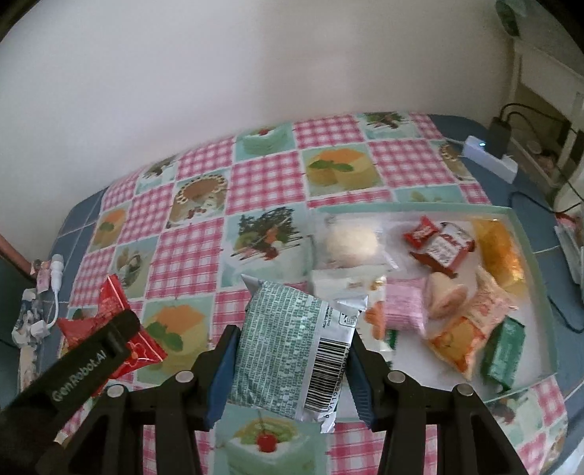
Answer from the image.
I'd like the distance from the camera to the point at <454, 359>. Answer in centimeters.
16.2
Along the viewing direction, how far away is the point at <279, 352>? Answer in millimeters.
90
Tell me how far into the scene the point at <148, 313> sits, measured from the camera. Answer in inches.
10.9
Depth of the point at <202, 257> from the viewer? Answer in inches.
12.4
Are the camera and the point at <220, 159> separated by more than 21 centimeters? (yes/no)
yes
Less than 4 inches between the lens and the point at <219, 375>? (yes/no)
yes
